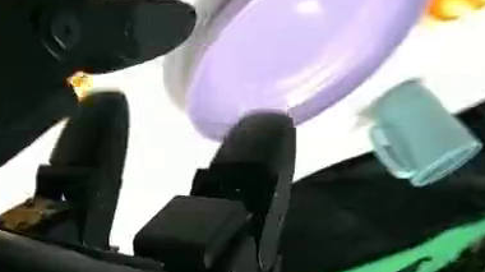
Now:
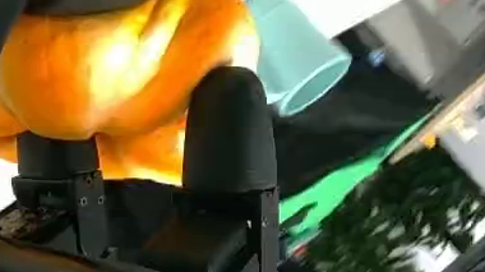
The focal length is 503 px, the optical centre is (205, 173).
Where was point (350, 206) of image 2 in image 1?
[464, 260]
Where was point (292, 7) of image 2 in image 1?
[429, 97]
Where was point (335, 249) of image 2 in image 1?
out of view
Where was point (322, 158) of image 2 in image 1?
[441, 216]
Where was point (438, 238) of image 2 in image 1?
out of view
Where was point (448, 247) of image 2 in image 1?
out of view
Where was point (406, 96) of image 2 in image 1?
out of view
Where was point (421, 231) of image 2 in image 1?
out of view
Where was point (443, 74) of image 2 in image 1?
out of view
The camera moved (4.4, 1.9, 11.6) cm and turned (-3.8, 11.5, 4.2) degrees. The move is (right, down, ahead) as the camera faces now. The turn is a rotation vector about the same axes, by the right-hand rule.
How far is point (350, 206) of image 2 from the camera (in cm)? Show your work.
In image 1: (464, 260)
Lens distortion: small
With the camera's turn undone = (464, 260) rotated by (3.8, -11.5, -4.2) degrees = (349, 207)
Disparity in x = 349 - 350 = -1 px, too small to triangulate
Depth: about 412.3 cm
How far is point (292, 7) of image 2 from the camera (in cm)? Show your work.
In image 1: (429, 97)
Lens distortion: small
With the camera's turn undone = (429, 97) rotated by (3.8, -11.5, -4.2) degrees = (312, 57)
Disparity in y = 57 - 7 = 50 px
Pixels from centre = 57 - 173 = -116 px
Depth = (focal length * move down - pixels from centre * move ahead) / disparity = (503 * 1.9 - (-116) * 11.6) / 50 = (955.7 - (-1345.6)) / 50 = 2301.3 / 50 = 46.0 cm
